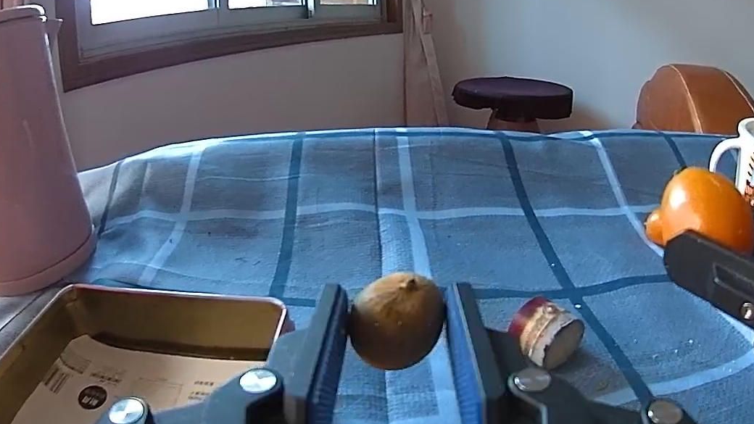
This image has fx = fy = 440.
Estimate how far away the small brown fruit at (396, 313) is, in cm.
12.2
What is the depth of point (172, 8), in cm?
119.8
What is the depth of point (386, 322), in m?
0.111
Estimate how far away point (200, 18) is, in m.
1.263
